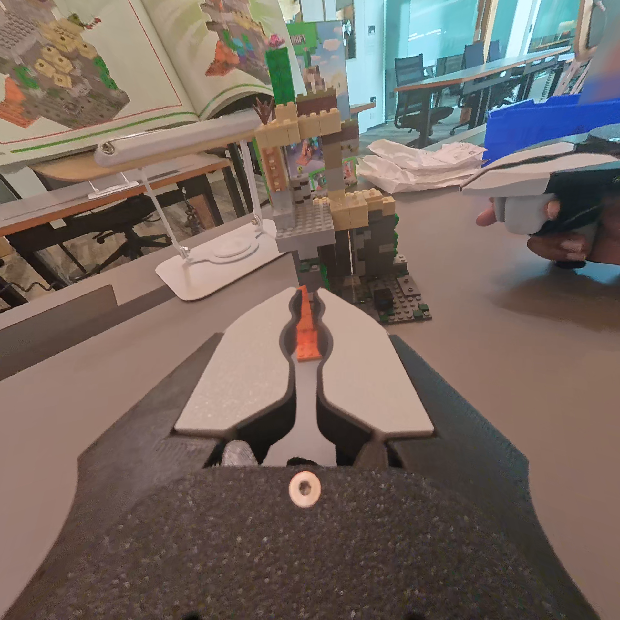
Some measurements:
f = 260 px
Measured from the camera, the point at (86, 1) is 24.8 cm away.
Looking through the camera, the point at (564, 431) is about 15.8 cm away.
When the point at (528, 607) and the point at (488, 20) are compared by camera distance, the farther is the point at (488, 20).
The estimated depth of the point at (538, 464) from the camera is 14.8 cm.
Of the point at (453, 2) and the point at (114, 237), the camera is farther from the point at (453, 2).
